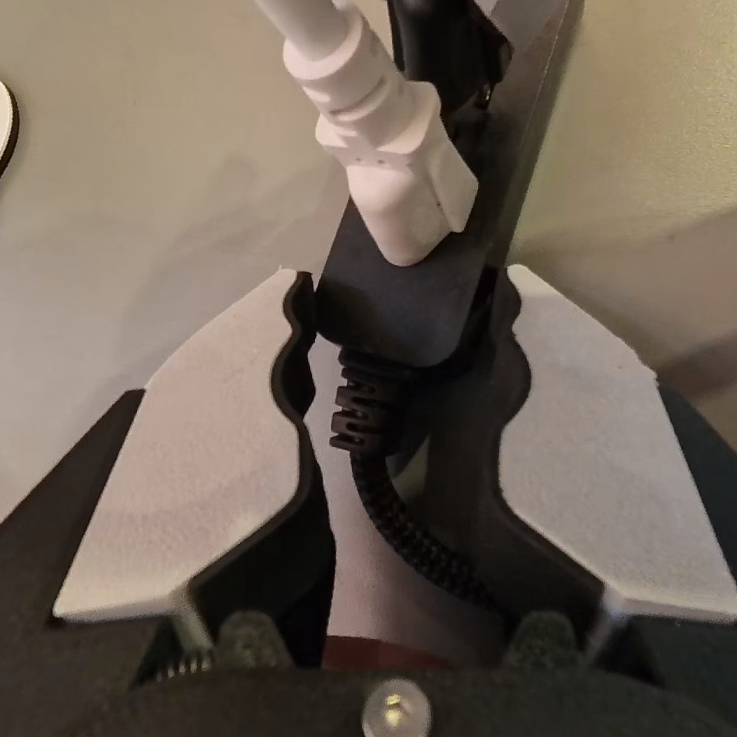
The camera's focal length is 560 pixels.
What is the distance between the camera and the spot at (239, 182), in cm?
approximately 17.8 centimetres

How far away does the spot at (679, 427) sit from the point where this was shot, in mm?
approximately 81 millimetres

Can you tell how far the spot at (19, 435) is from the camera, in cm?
approximately 18.9 centimetres

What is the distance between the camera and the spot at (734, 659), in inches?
approximately 2.2 inches

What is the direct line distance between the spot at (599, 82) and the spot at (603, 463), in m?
approximately 0.118 metres

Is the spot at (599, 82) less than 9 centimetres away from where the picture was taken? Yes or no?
no

